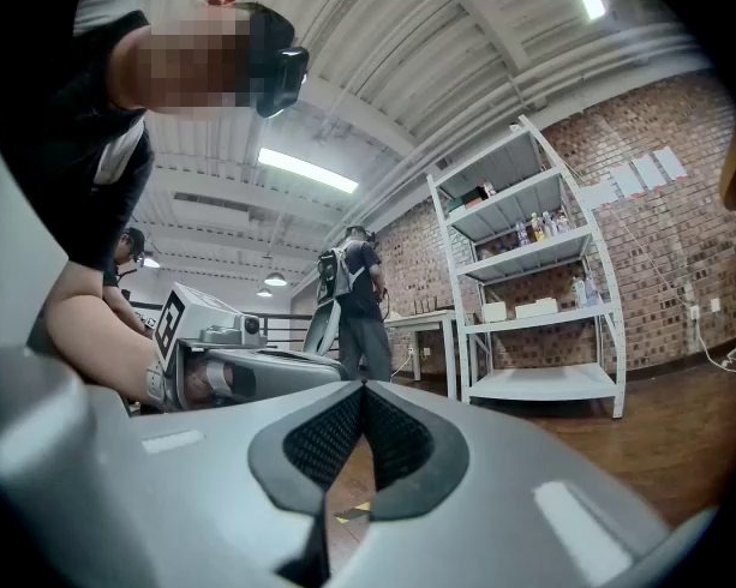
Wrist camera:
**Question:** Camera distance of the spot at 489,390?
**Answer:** I'd estimate 89.5 centimeters.

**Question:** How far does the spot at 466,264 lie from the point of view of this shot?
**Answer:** 167.5 centimeters.

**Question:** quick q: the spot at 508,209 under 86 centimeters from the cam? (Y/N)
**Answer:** N.

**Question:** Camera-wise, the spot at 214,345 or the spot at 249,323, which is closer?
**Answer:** The spot at 214,345 is closest.

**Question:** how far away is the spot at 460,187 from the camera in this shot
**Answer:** Around 138.9 centimeters.

